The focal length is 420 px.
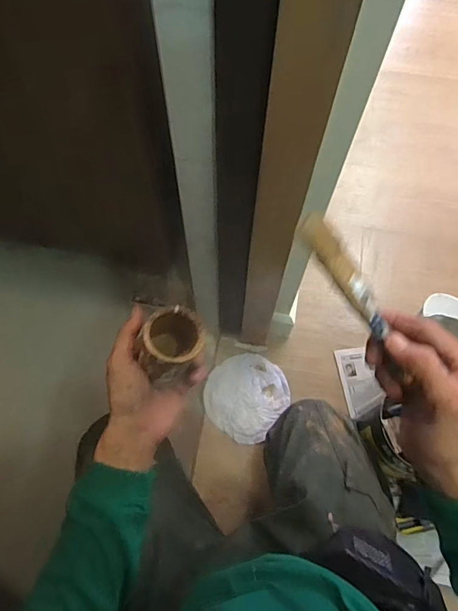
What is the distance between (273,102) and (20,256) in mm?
905

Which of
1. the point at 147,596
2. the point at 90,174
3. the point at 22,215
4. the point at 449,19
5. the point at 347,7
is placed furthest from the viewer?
the point at 449,19

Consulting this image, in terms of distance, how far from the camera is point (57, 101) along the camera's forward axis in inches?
26.02

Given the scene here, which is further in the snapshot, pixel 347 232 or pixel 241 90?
pixel 347 232

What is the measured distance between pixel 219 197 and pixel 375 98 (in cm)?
99.8

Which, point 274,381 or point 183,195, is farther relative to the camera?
point 274,381

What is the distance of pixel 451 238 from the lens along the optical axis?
3.812 feet

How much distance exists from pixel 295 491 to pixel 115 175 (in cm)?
60.9

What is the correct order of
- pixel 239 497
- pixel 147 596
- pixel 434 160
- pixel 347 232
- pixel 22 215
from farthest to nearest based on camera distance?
pixel 434 160 → pixel 347 232 → pixel 22 215 → pixel 239 497 → pixel 147 596

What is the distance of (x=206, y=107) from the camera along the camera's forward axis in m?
0.427

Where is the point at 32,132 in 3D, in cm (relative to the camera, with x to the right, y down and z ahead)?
(-33.5, -29.6, 72.4)

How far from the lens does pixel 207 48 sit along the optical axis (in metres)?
0.368

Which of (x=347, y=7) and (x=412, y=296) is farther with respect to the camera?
(x=412, y=296)

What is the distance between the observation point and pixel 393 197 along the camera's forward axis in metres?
1.183

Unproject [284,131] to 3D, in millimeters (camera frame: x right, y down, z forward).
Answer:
(53, -165, 403)

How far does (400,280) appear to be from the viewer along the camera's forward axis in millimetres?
1076

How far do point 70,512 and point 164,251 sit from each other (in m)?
0.625

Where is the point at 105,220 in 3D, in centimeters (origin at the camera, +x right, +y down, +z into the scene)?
(-24.5, -16.9, 84.6)

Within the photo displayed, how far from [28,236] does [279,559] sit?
0.887 m

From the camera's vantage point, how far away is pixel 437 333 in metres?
0.315

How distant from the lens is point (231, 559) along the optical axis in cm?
59.4

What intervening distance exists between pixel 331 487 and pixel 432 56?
4.768 feet

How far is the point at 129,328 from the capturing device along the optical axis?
43.6 cm
